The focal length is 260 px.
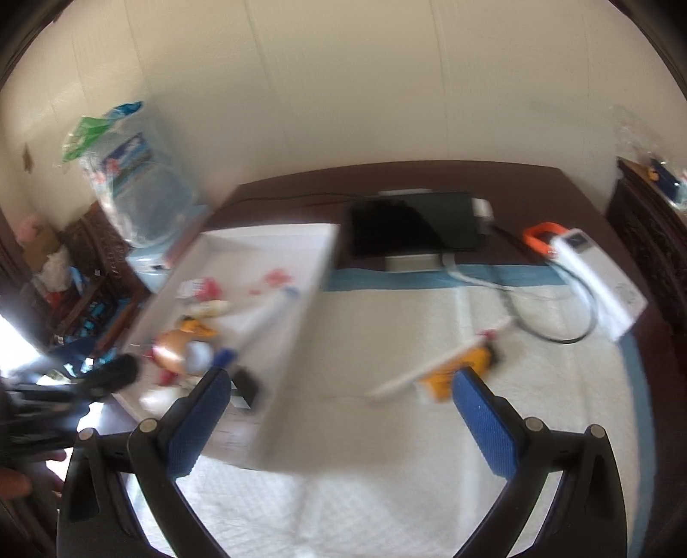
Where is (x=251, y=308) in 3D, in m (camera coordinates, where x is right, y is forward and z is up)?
(-0.112, 0.318, -0.023)

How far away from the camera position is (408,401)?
0.677 ft

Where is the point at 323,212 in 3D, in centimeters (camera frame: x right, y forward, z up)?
(-2.9, 43.7, 13.2)

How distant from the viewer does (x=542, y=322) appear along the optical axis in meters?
0.22

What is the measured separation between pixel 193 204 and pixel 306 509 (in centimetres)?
76.5

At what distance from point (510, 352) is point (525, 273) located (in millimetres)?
114

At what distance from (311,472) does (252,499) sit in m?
0.06

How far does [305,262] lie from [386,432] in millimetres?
240

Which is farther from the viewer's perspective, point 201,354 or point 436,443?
point 201,354

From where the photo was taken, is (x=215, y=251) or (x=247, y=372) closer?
(x=247, y=372)

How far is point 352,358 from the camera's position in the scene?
24.7 cm

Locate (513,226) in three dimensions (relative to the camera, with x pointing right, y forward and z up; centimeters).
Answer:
(25.2, 32.1, 9.2)

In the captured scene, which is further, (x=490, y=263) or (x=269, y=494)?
(x=490, y=263)

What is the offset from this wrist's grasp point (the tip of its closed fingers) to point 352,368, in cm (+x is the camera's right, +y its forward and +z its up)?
(1.0, 11.0, -3.7)

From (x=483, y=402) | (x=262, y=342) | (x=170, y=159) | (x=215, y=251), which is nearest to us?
(x=483, y=402)

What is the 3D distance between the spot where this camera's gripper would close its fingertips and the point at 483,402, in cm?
7.1

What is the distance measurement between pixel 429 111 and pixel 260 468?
0.66 m

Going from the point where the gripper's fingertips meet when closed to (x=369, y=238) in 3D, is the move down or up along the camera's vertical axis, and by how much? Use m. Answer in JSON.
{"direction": "up", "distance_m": 0.098}

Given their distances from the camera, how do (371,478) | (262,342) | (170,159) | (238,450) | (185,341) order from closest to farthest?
(371,478), (238,450), (185,341), (262,342), (170,159)

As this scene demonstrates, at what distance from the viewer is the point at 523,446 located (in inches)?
2.12

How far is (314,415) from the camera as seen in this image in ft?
0.71

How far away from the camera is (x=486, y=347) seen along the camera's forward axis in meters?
0.21

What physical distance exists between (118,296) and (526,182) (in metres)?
1.75

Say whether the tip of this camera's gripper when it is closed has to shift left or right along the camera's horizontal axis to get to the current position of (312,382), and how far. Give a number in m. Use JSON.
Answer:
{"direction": "left", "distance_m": 0.028}

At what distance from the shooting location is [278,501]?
16.4 centimetres

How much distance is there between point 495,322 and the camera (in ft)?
0.77

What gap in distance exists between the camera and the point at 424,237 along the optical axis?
296mm
